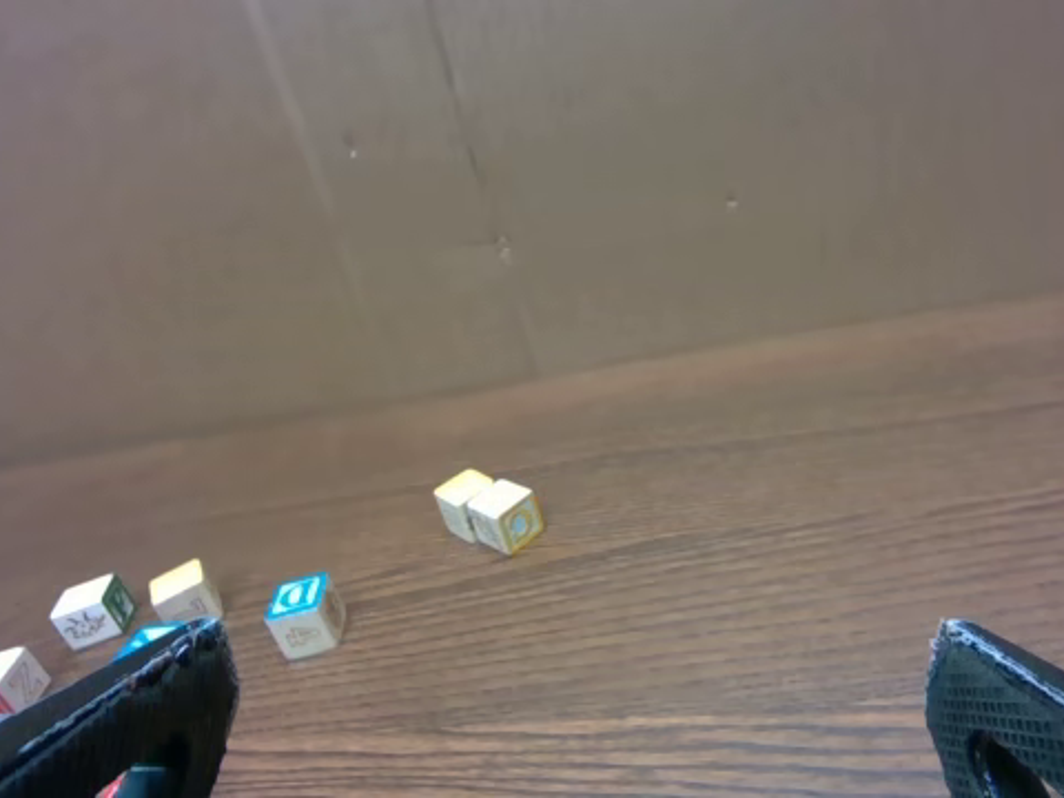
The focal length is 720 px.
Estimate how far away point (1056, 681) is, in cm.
7.3
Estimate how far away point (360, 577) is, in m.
0.447
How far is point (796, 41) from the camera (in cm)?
50.7
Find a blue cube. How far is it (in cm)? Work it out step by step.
Location: (302, 615)
Edges: (289, 580), (322, 653)
Size in the image = √((322 − 289)² + (653 − 580)²) = 80 px
Physical size ≈ 4.4 cm
Depth = focal length × physical size / size in the image = 720 × 4.4 / 80 = 39.6 cm
